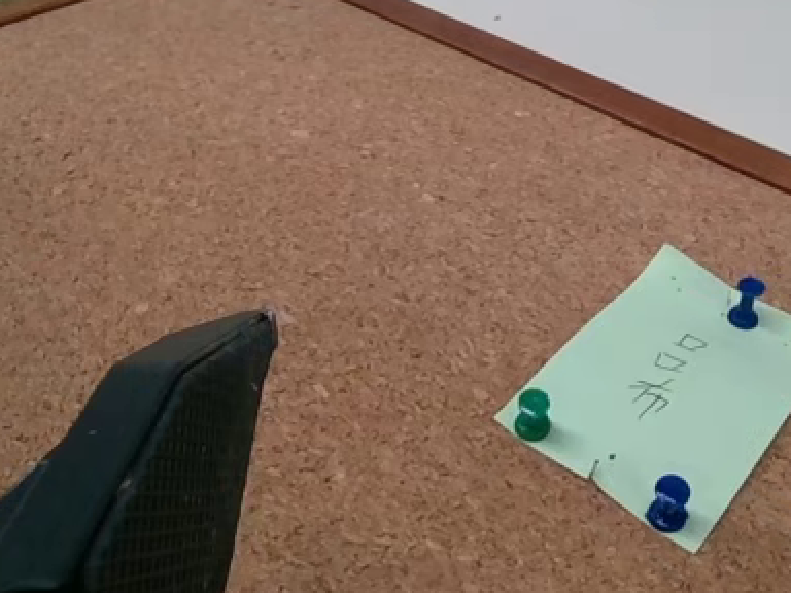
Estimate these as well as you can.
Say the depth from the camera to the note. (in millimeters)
186 mm

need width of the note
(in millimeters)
51 mm

